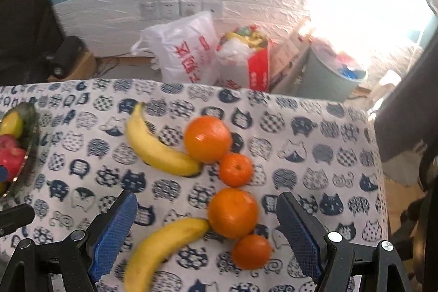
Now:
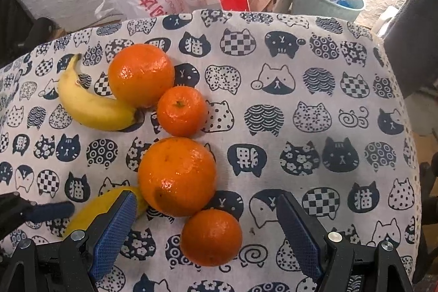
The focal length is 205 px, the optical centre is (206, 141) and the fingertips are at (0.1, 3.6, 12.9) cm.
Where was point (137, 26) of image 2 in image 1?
[196, 92]
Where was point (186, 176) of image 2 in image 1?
[244, 214]
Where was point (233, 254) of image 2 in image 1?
[261, 265]
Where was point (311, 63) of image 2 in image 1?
[319, 141]
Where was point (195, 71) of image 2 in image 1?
[241, 140]
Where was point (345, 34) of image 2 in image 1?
[345, 118]
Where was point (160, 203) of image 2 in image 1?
[223, 230]
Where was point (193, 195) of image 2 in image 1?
[246, 225]
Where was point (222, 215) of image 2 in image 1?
[260, 238]
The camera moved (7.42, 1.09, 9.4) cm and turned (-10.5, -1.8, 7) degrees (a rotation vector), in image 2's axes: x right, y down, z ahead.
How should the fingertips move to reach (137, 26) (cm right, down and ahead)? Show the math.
In image 1: (196, 92)
Lens distortion: too large to triangulate
Estimated depth: about 23.6 cm
Right of the camera: about -9.3 cm
Down from the camera: about -15.6 cm
Offset = (right, down, depth) - fingertips = (-9.3, -15.6, 23.6) - (0.1, 3.6, 12.9) = (-9.4, -19.2, 10.7) cm
Between the fingers? no
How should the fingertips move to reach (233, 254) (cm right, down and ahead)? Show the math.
In image 1: (261, 265)
Lens distortion: too large to triangulate
Estimated depth: about 13.3 cm
Right of the camera: about 2.0 cm
Down from the camera: about 8.3 cm
Offset = (right, down, depth) - fingertips = (2.0, 8.3, 13.3) - (0.1, 3.6, 12.9) = (1.9, 4.7, 0.4) cm
Between the fingers? no
